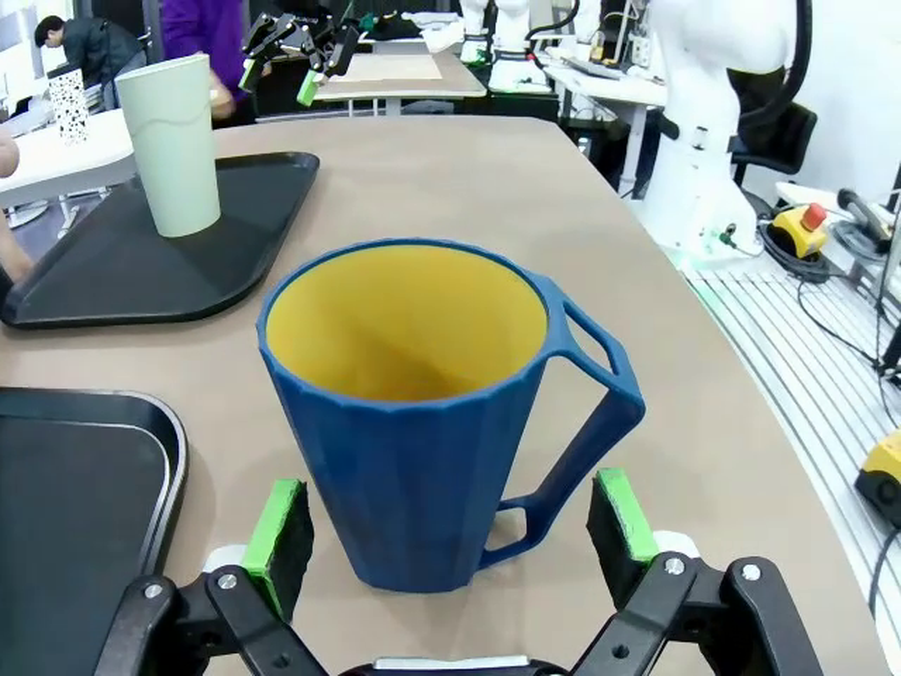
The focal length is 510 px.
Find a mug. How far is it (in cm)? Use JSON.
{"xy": [408, 348], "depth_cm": 18.0}
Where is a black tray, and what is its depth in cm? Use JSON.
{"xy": [110, 273], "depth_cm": 36.9}
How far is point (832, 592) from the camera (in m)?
0.168
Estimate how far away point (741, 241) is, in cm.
69.1
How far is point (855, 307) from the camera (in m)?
0.643
